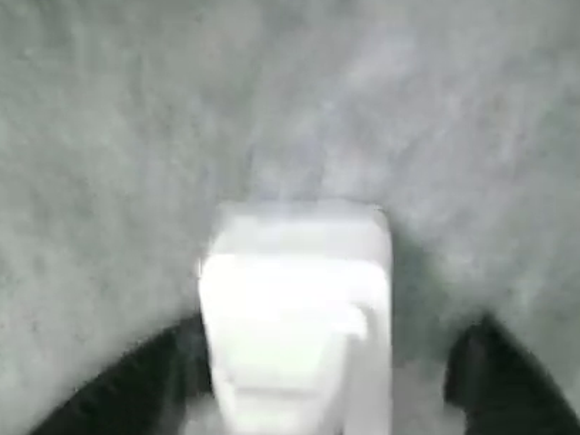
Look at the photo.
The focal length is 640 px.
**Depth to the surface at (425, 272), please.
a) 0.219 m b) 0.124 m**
b) 0.124 m

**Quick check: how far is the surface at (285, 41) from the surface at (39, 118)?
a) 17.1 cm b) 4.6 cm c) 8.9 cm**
b) 4.6 cm

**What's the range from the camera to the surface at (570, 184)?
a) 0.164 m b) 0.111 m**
b) 0.111 m

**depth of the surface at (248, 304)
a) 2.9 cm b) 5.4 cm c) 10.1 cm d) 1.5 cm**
c) 10.1 cm

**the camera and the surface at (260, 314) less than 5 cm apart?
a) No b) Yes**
a) No

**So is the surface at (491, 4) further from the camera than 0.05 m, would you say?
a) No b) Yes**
b) Yes

